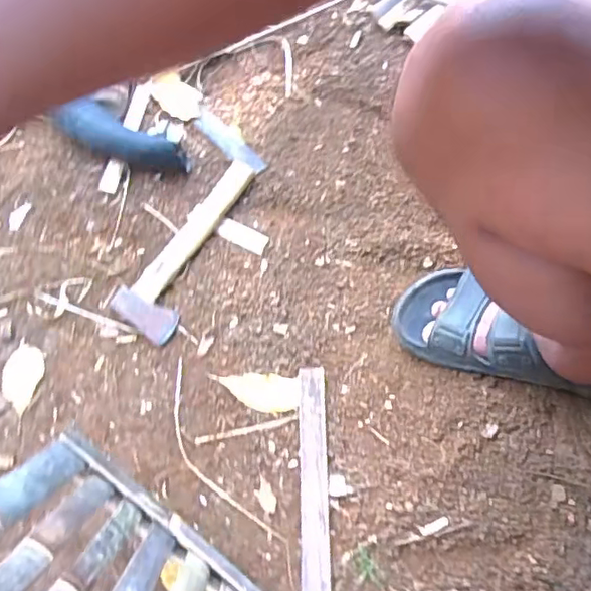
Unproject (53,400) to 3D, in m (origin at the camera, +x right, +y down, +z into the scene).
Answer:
(-0.298, 0.128, 0.708)

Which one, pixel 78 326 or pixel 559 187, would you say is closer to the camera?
pixel 559 187

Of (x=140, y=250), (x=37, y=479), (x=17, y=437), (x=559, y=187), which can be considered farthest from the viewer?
(x=140, y=250)

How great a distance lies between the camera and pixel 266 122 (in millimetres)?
853

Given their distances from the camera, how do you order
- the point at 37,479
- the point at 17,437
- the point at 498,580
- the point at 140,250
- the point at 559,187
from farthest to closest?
the point at 140,250 → the point at 17,437 → the point at 498,580 → the point at 37,479 → the point at 559,187

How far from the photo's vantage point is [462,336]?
632 mm

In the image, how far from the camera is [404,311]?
67.4 centimetres

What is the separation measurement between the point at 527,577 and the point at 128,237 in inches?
24.48

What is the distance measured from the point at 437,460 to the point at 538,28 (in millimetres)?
485

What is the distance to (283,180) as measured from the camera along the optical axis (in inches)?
31.86

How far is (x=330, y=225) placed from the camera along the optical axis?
76.9 centimetres

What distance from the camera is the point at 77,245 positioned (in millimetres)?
806

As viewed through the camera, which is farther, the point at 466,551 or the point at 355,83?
the point at 355,83

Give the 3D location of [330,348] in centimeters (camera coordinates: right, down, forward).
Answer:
(4.1, 6.3, 70.2)

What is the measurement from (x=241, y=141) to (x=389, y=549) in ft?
1.872

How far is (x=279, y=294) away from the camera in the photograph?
2.396 ft

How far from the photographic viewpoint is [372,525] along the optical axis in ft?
2.034

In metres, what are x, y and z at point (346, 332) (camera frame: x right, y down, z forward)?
(0.061, 0.044, 0.706)

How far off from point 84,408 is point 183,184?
1.134ft

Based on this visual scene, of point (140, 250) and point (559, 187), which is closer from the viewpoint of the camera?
point (559, 187)

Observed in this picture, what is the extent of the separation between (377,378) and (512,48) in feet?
1.546

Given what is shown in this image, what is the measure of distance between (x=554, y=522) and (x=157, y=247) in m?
0.576

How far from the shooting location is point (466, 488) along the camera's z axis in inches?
24.65
